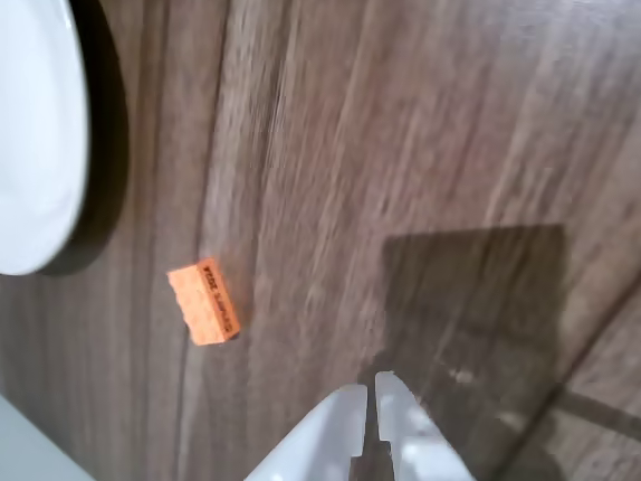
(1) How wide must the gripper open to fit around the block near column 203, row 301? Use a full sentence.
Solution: The breadth of the block near column 203, row 301 is about 2.2 cm.
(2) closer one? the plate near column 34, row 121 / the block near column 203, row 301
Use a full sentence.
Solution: Between the plate near column 34, row 121 and the block near column 203, row 301, the lens is nearest to the block.
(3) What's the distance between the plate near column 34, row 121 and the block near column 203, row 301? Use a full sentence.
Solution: A string stretched from the plate near column 34, row 121 to the block near column 203, row 301 would measure 13.4 cm.
